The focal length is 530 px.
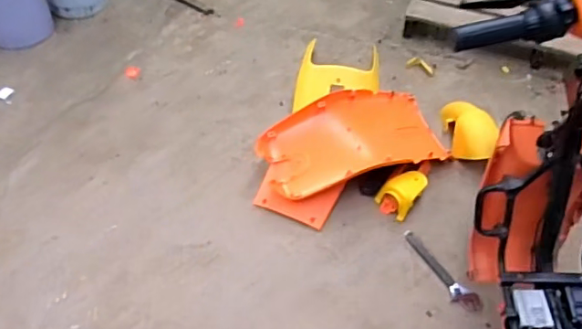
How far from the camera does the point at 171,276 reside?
4.976 feet

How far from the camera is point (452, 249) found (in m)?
1.625

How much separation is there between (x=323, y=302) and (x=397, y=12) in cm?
152.3

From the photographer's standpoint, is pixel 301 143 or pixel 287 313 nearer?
pixel 287 313

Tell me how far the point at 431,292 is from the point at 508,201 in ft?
1.274

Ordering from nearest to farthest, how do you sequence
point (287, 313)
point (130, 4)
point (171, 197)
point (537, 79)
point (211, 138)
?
point (287, 313), point (171, 197), point (211, 138), point (537, 79), point (130, 4)

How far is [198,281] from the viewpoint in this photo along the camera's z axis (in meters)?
1.501

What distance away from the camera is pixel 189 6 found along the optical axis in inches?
95.18

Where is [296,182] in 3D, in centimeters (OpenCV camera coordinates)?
(1.9, 5.6, 167.6)

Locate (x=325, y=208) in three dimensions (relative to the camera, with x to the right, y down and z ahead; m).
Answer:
(0.107, 0.138, 1.655)

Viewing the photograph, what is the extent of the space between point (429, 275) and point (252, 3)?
1.490m

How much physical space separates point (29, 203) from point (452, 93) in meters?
1.575

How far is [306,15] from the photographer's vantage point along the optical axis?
2.392 metres

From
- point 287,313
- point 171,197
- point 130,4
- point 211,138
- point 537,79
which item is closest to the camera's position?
point 287,313

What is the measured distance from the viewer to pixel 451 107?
190.3 centimetres

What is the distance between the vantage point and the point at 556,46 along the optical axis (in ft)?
7.007

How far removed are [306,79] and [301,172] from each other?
0.365 m

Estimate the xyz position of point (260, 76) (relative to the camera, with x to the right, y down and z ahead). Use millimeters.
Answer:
(-122, -350, 2105)

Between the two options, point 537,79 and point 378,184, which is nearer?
point 378,184

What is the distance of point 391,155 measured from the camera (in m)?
1.668

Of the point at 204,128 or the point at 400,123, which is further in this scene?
the point at 204,128

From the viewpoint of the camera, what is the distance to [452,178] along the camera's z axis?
180.6 centimetres

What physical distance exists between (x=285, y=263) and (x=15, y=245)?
2.628ft
